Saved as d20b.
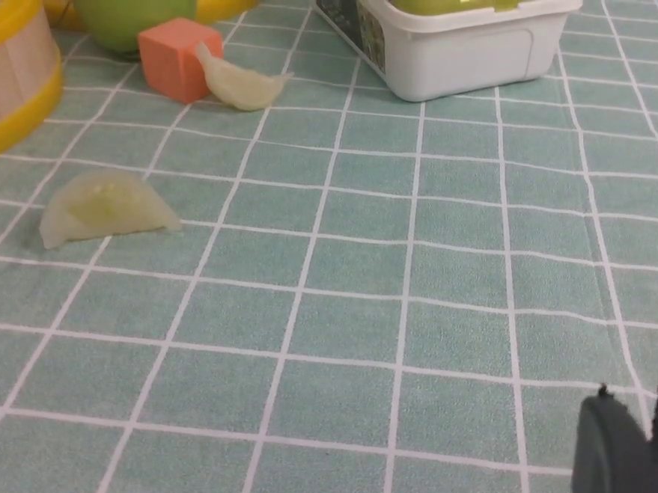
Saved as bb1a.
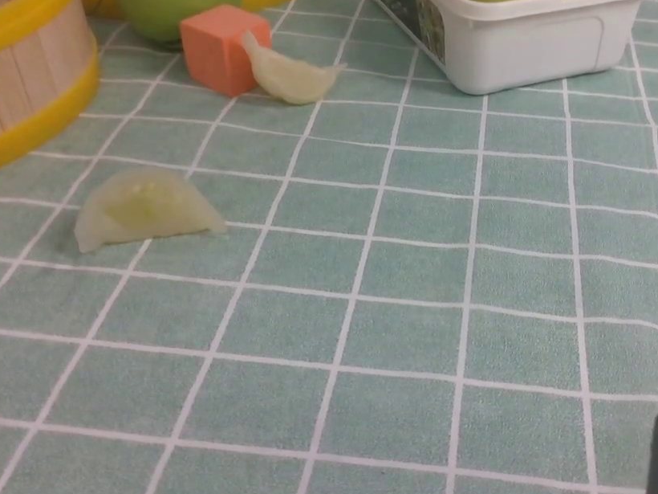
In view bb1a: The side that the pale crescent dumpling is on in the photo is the left.
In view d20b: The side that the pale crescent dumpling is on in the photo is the left.
